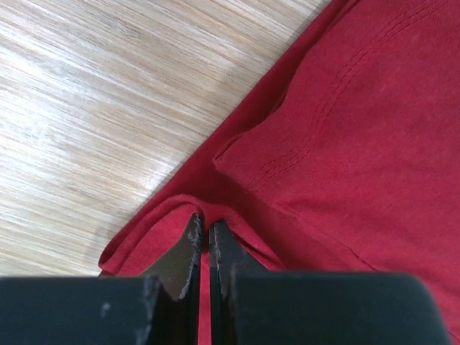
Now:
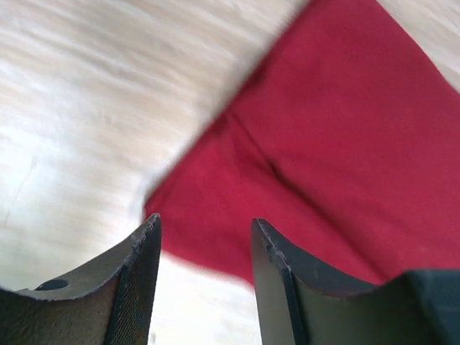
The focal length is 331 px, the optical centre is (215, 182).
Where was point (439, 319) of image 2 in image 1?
on the gripper
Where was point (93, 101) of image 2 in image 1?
[30, 115]
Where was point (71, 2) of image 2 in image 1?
out of view
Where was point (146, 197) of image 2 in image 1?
[112, 240]
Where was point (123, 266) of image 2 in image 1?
on the gripper
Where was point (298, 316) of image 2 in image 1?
on the gripper
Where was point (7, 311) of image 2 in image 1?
on the gripper
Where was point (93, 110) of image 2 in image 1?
[31, 126]
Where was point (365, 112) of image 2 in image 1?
[435, 150]
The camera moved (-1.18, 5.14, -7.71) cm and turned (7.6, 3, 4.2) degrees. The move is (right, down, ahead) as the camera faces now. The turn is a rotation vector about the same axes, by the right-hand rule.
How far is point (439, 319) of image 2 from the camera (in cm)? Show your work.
In image 1: it moves with the camera, so can't triangulate
Depth by eye ≈ 3.3 cm
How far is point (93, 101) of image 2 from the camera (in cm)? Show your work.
In image 1: (30, 115)
Lens distortion: small
Corrected for the turn = (30, 115) rotated by (-7.6, -3, -4.2) degrees = (7, 173)
Shift in x = 7 - 93 = -86 px
Pixels from centre = 7 - 215 = -208 px
Depth = (focal length × move right - pixels from centre × move ahead) / shift = (331 × (-1.18) - (-208) × (-7.71)) / (-86) = (-390.58 - 1603.68) / (-86) = -1994.26 / (-86) = 23.2 cm
